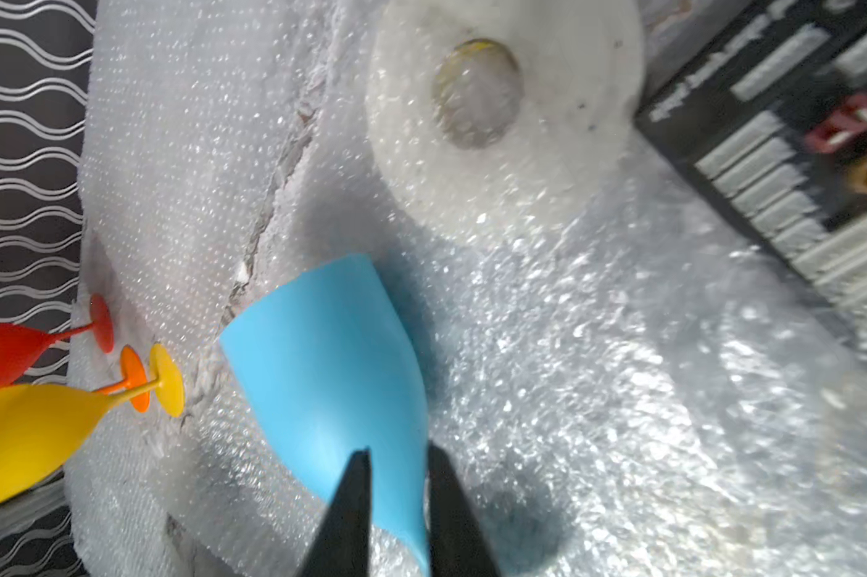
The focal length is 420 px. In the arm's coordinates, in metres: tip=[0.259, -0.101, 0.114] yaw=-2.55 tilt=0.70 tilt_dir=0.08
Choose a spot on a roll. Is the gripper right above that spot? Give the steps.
Roll: at (508, 69)
Where the gripper would land: (555, 339)
Gap right in the picture ≈ -0.021 m
Gap up in the picture ≈ 0.105 m
Picture right, in the arm's axes = (cos(yaw), sin(yaw)) = (cos(-2.55), sin(-2.55)) = (-0.830, -0.558)
Picture up, in the arm's axes = (-sin(yaw), cos(yaw)) = (0.558, -0.830)
Move = gap right × picture right + gap up × picture up = -0.021 × (-0.830, -0.558) + 0.105 × (0.558, -0.830) = (0.076, -0.075) m
Goal = tip + move = (0.259, -0.101) + (0.076, -0.075) = (0.335, -0.176) m
Distance to move = √(0.076² + (-0.075)²) = 0.107 m
Lined up (within 0.02 m)? 0.107 ≥ 0.02, so no
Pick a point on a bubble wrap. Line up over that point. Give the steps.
Bubble wrap: at (693, 467)
Where the gripper would land: (555, 339)
Gap right in the picture ≈ 0.052 m
Gap up in the picture ≈ -0.035 m
Picture right, in the arm's axes = (cos(yaw), sin(yaw)) = (cos(-2.55), sin(-2.55)) = (-0.830, -0.558)
Picture up, in the arm's axes = (-sin(yaw), cos(yaw)) = (0.558, -0.830)
Move = gap right × picture right + gap up × picture up = 0.052 × (-0.830, -0.558) + (-0.035) × (0.558, -0.830) = (-0.063, 0.000) m
Goal = tip + move = (0.259, -0.101) + (-0.063, 0.000) = (0.196, -0.101) m
Distance to move = √((-0.063)² + 0.000²) = 0.063 m
Already lined up (within 0.02 m)? 0.063 ≥ 0.02, so no
